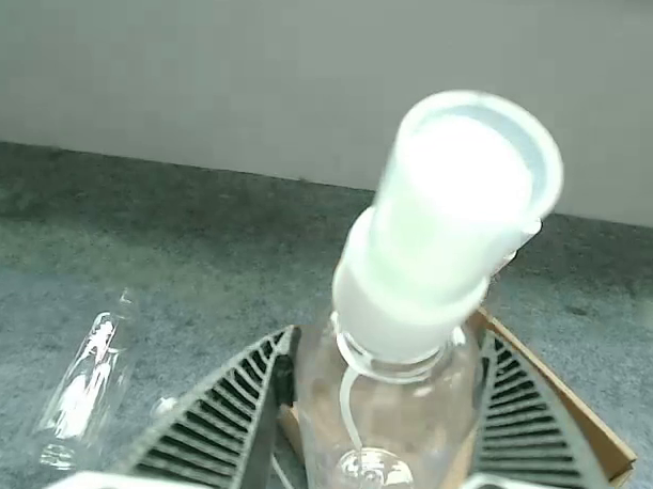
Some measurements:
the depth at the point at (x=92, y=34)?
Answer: 41cm
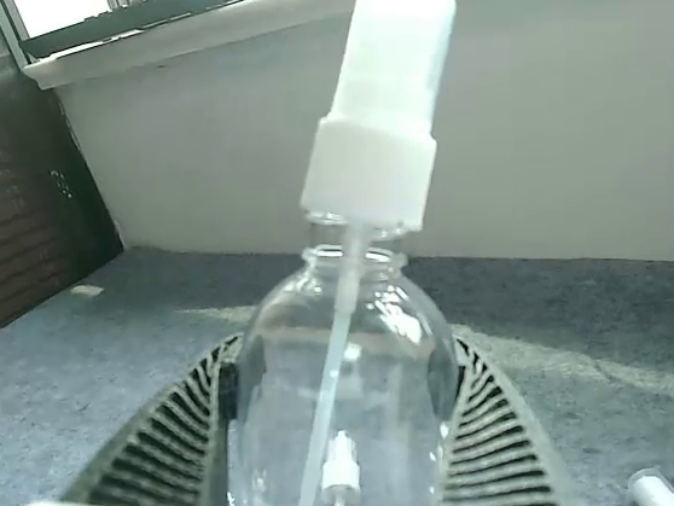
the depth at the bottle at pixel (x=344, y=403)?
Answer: 10cm
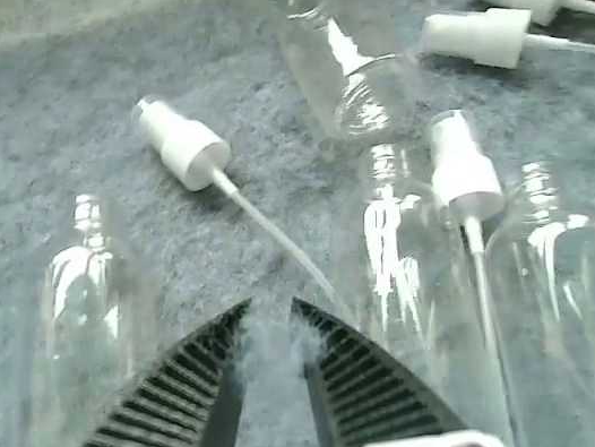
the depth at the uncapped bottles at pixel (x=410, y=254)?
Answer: 19cm
